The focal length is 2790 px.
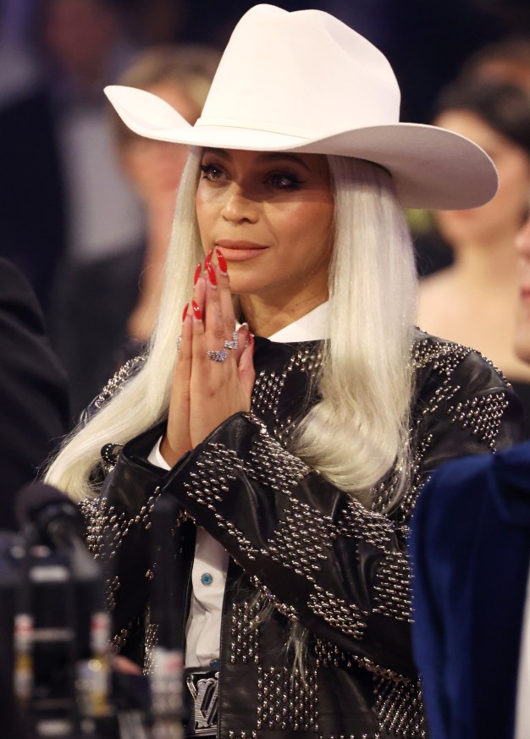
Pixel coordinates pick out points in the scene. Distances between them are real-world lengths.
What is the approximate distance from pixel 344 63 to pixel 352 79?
40 millimetres

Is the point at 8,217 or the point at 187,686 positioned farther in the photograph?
the point at 8,217

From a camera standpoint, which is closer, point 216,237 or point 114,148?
point 216,237

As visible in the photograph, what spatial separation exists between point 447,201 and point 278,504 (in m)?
1.19

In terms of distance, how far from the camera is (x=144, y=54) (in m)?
10.9

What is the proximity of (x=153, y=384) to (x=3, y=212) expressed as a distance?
556 cm

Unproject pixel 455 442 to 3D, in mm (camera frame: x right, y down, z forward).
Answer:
(349, 133, 5110)

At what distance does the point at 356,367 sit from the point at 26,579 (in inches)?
87.8

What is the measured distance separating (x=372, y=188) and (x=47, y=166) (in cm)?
569

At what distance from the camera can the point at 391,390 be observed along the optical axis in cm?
520

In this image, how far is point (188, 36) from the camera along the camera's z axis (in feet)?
35.7

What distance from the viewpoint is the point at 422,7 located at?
10529 mm

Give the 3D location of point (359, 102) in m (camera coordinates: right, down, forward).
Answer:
(0.18, -0.52, 5.46)

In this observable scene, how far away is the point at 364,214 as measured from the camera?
5.40 meters

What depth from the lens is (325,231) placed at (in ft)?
17.8

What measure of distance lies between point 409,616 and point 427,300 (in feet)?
19.3

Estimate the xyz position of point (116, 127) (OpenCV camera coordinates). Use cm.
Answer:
(-59, -96, 1105)

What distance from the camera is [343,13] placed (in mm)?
10545

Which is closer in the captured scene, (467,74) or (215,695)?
(215,695)

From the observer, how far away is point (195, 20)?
10.9m

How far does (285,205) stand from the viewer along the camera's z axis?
532 centimetres
